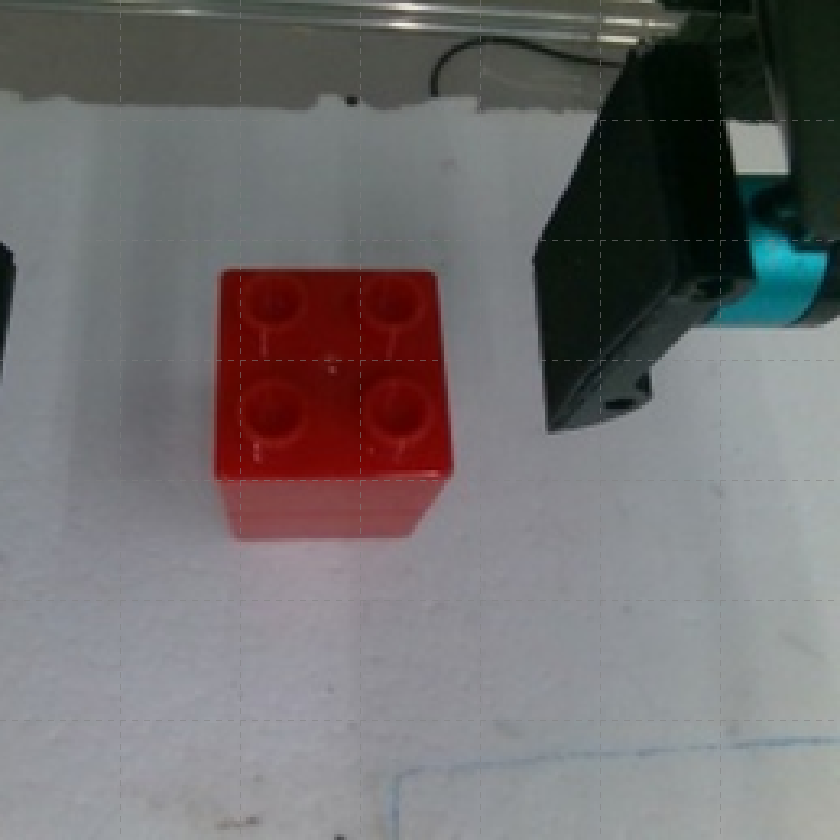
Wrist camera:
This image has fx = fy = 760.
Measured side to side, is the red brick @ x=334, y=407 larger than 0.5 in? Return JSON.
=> {"result": true}
